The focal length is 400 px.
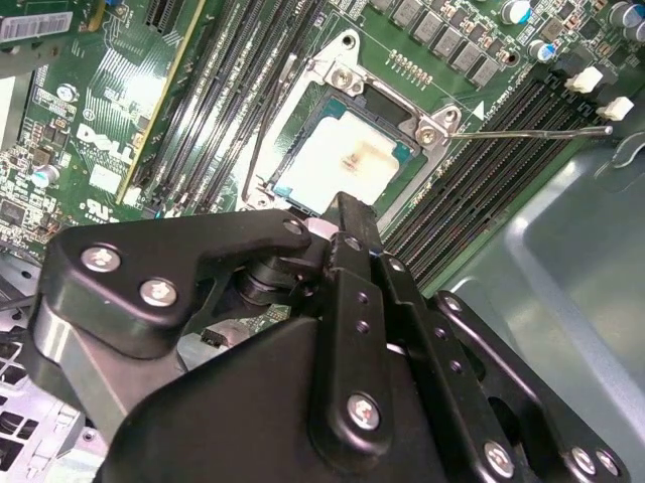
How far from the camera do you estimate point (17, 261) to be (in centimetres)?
23.9

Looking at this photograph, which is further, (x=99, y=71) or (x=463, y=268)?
(x=463, y=268)

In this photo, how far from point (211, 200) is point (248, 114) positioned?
4.9 centimetres

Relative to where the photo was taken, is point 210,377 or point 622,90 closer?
point 210,377

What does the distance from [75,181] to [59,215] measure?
2.5 centimetres

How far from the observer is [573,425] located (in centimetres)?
9.0

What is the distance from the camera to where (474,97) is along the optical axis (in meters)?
0.176

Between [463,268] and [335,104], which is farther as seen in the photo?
[463,268]

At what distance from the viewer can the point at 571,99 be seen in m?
0.164

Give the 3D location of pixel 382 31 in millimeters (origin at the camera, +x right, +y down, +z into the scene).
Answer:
(25, -85, 162)

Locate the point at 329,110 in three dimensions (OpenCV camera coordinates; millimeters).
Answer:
(4, -57, 174)

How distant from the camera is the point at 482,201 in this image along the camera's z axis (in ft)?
0.658

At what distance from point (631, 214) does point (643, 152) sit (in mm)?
30

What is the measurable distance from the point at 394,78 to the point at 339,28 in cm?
3.1

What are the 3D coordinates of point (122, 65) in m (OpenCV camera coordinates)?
(-0.085, -0.074, 0.169)

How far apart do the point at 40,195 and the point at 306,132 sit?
0.464ft

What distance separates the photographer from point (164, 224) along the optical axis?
0.085 meters

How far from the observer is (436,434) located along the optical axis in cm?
7.3

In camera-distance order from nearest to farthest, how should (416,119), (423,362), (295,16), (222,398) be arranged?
(222,398)
(423,362)
(295,16)
(416,119)

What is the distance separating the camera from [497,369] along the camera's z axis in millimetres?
102

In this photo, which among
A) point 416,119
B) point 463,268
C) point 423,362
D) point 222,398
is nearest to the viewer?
point 222,398

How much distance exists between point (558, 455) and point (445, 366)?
2.8 centimetres

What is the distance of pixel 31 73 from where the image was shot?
16.9 centimetres
